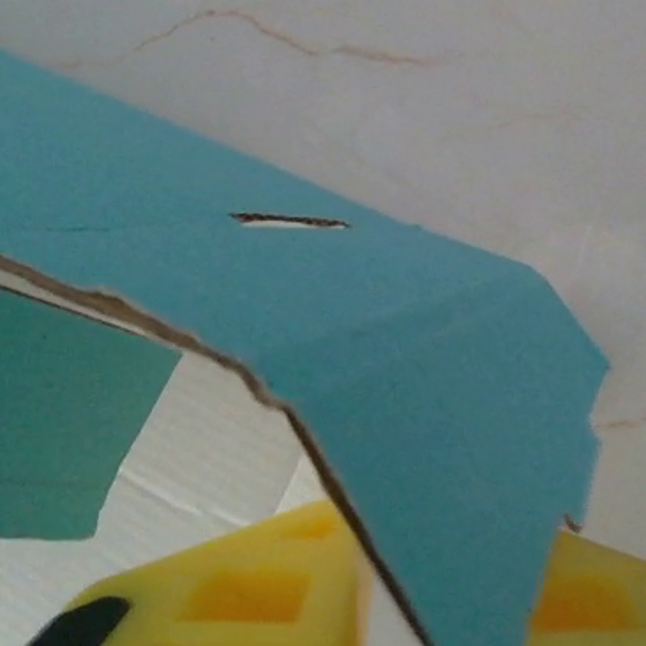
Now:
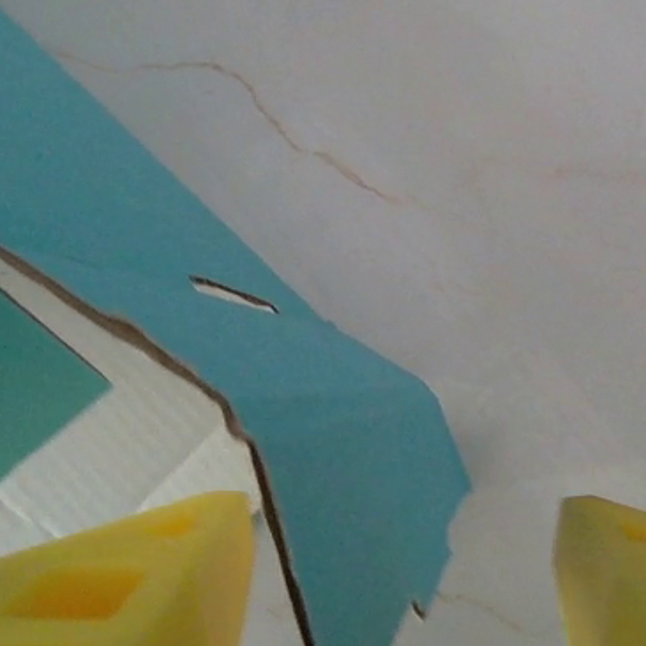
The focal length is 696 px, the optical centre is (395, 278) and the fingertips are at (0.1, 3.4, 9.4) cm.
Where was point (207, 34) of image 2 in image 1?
out of view
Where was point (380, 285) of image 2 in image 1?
[448, 149]
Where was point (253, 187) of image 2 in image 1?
[286, 109]
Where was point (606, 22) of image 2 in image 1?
out of view
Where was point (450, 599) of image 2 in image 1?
[638, 424]
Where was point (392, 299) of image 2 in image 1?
[466, 158]
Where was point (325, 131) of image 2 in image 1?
[337, 26]
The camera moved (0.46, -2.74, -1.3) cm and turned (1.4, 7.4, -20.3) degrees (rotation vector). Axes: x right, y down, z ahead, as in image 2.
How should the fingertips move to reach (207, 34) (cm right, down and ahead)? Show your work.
In image 1: out of view, so can't triangulate
Depth ≈ 21.3 cm
Right of the camera = (x − centre x) × depth / focal length = (207 − 395) × 21.3 / 696 = -5.8 cm
Down from the camera = (y − centre y) × depth / focal length = (34 − 278) × 21.3 / 696 = -7.5 cm
Offset = (right, down, depth) − fingertips = (-5.8, -7.5, 21.3) − (0.1, 3.4, 9.4) = (-5.9, -10.9, 11.9) cm
Between the fingers? no
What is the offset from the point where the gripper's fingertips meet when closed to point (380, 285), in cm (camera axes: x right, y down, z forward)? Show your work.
In image 1: (448, 149)
Lens distortion: small
Corrected for the turn = (448, 149) rotated by (-1.4, -7.4, 20.3) degrees = (398, 177)
Shift in y = 177 − 285 = -108 px
Pixels from centre = 177 − 278 = -101 px
Depth = (focal length × move down − pixels from centre × move ahead) / shift = (696 × (-2.74) − (-101) × (-1.3)) / (-108) = (-1907.04 − 131.3) / (-108) = -2038.34 / (-108) = 18.9 cm
Right of the camera = (x − centre x) × depth / focal length = (380 − 395) × 18.9 / 696 = -0.4 cm
Down from the camera = (y − centre y) × depth / focal length = (285 − 278) × 18.9 / 696 = 0.2 cm
Offset = (right, down, depth) − fingertips = (-0.4, 0.2, 18.9) − (0.1, 3.4, 9.4) = (-0.5, -3.2, 9.5) cm
Between the fingers? no
